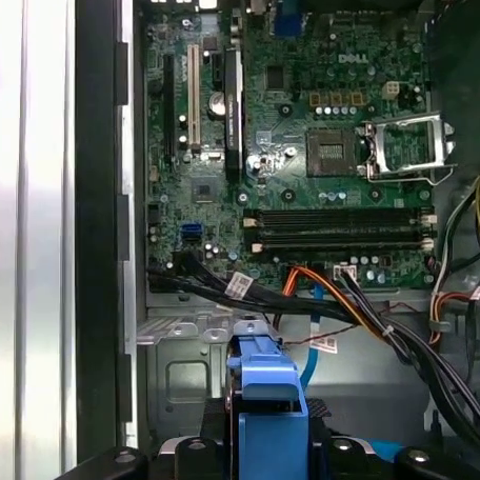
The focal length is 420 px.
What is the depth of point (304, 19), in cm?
34.8
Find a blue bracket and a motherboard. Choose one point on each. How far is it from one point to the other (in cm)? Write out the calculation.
Blue bracket: pixel (272, 437), depth ≈ 12.3 cm
Motherboard: pixel (262, 97), depth ≈ 36.5 cm
Offset in the image plane ≈ 19.4 cm
Depth offset = 36.5 - 12.3 = 24.2 cm
Straight-line distance = √(offset in the image plane² + depth offset²) = √(19.4² + 24.2²) = 31.0 cm
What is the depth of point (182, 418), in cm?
35.9
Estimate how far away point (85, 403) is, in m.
0.192
